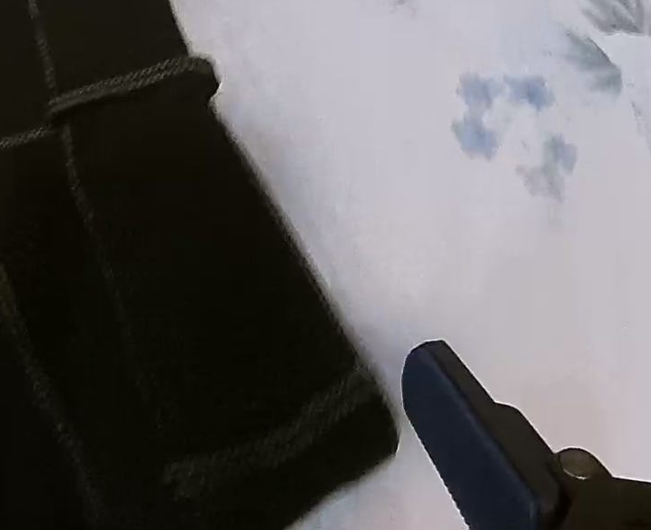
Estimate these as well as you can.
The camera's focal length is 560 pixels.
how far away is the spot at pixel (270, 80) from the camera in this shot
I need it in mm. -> about 200 mm
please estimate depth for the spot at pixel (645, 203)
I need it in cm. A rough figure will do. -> about 21 cm
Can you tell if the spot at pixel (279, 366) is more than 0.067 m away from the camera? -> yep
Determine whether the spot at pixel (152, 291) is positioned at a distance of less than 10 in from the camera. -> yep
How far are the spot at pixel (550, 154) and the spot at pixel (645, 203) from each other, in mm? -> about 50 mm
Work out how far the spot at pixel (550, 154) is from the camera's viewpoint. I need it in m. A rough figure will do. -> about 0.21 m
